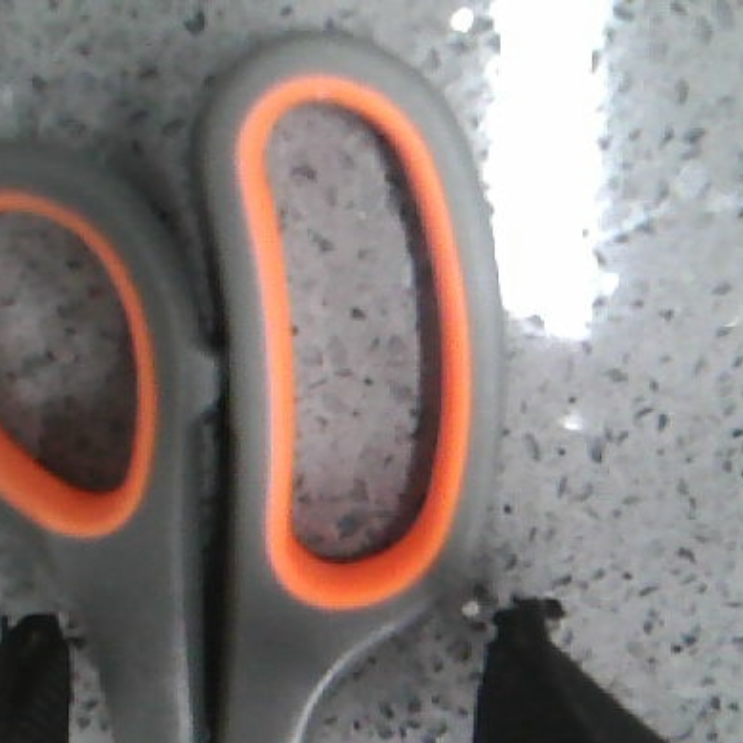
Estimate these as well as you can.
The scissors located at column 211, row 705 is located 2 cm from the end effector's fingertips.
